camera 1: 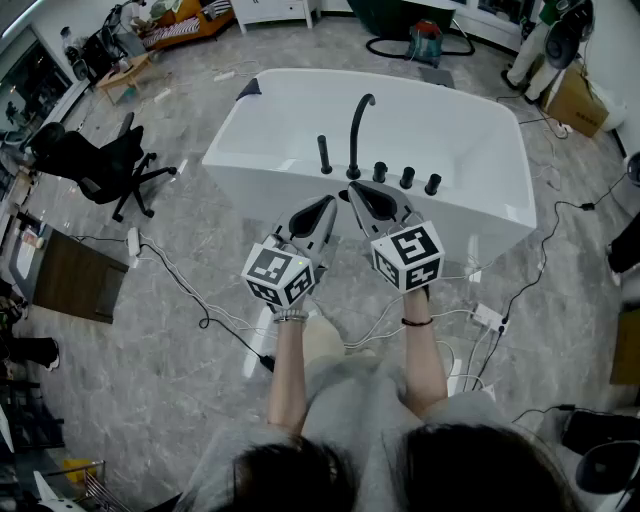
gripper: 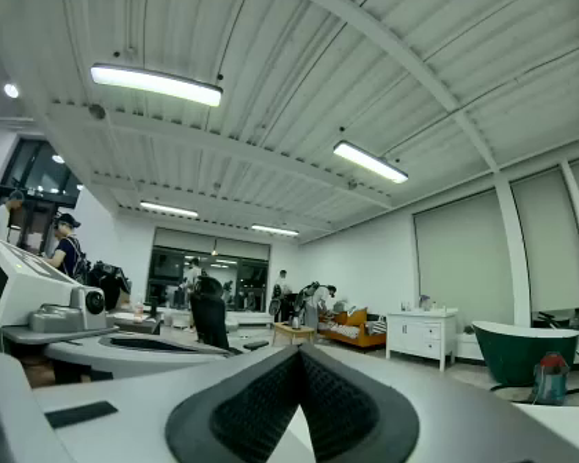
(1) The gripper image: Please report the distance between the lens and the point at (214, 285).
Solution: 154 centimetres
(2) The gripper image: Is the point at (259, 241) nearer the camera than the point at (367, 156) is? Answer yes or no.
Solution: no
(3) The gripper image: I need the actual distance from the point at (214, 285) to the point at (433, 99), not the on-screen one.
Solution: 269 centimetres
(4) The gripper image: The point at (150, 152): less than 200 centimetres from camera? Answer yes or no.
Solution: no
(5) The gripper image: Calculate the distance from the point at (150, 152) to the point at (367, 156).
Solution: 306 centimetres
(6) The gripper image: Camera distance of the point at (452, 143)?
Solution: 215 centimetres
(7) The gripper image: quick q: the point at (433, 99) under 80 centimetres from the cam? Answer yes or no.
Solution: no
